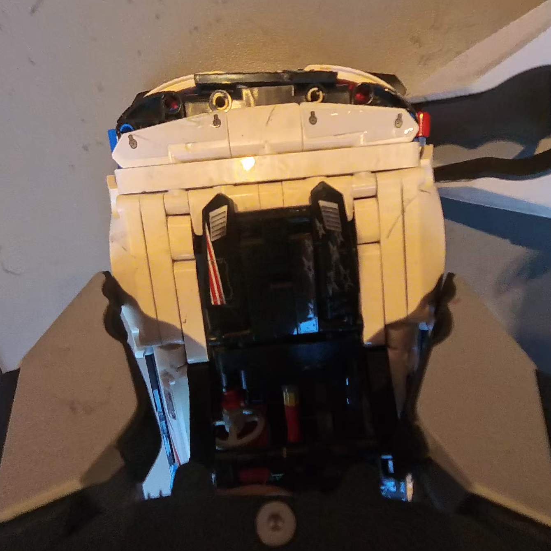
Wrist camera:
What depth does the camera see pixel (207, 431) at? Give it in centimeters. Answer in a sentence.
I'd say 11.5 centimeters.

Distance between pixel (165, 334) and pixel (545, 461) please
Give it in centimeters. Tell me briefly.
approx 11.0 centimeters

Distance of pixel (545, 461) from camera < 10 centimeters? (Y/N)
Y.

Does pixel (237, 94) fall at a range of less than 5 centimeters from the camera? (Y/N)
N.

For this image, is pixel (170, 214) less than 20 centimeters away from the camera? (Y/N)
Y.

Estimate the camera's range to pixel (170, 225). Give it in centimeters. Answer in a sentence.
That's 11.5 centimeters.

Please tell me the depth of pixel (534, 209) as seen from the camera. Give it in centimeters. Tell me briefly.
Roughly 12.0 centimeters from the viewpoint.

